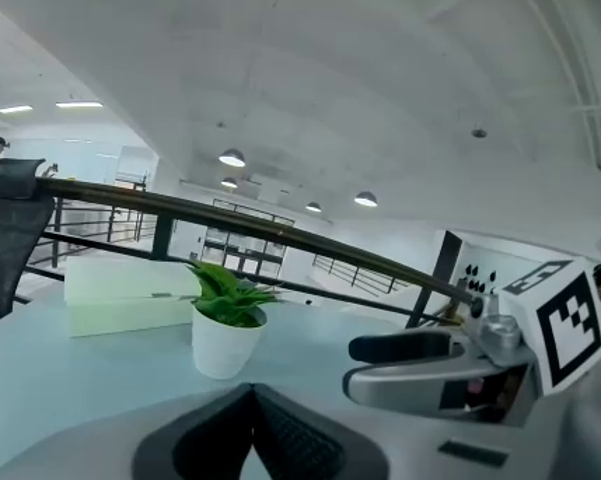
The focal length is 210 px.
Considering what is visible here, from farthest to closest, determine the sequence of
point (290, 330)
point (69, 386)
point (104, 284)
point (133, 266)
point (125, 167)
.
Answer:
point (125, 167) > point (290, 330) > point (133, 266) > point (104, 284) > point (69, 386)

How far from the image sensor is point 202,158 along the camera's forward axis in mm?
6192

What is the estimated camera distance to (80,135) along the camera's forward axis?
328.0 centimetres

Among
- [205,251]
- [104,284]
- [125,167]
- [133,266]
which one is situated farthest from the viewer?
[205,251]

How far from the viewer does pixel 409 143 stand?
4.161m

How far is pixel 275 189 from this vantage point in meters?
6.980

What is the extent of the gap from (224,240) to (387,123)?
6687mm

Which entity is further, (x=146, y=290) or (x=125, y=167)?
(x=125, y=167)

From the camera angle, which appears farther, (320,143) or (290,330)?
(320,143)

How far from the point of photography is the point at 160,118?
316.6 cm

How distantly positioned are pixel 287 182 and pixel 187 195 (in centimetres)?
359.3

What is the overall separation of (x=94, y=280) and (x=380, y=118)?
458.7 centimetres

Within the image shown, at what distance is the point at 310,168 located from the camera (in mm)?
6338

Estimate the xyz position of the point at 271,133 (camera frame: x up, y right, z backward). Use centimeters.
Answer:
(258.7, -61.6, -497.1)

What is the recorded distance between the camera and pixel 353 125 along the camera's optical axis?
415.8 centimetres

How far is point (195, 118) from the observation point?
4.445 m

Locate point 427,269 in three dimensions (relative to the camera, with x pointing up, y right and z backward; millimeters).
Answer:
(-574, 2938, -4698)

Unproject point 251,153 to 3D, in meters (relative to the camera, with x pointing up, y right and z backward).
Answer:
(2.595, -1.344, -6.050)

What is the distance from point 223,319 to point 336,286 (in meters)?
6.999

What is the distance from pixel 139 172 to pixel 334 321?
580.0 centimetres

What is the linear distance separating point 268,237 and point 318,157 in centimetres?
534.9

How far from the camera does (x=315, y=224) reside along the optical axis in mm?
8381
